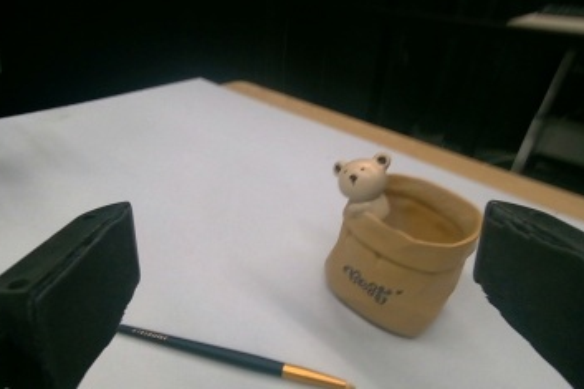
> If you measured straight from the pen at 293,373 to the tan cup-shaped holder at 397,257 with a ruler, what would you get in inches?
3.4 inches
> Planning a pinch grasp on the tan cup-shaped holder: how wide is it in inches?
2.9 inches
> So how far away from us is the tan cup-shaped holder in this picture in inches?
7.8 inches
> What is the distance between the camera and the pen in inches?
7.8 inches
